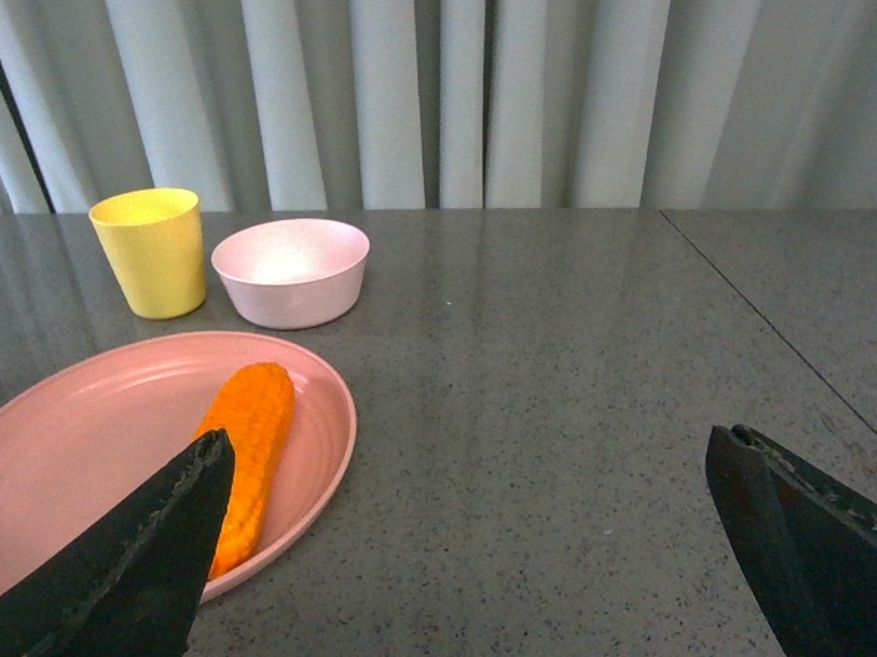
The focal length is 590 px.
> Assuming grippers parked at each side edge of the image and the closer one picks things up, will the left gripper pick up the plate at (x=87, y=434)?
Yes
> If this picture were rotated 90 degrees clockwise, which of the orange corn or the cup would be further left?
The orange corn
> Is the gripper's horizontal pixel coordinate smaller or larger than the cup's, when x is measured from the right edge of the camera image?
Smaller
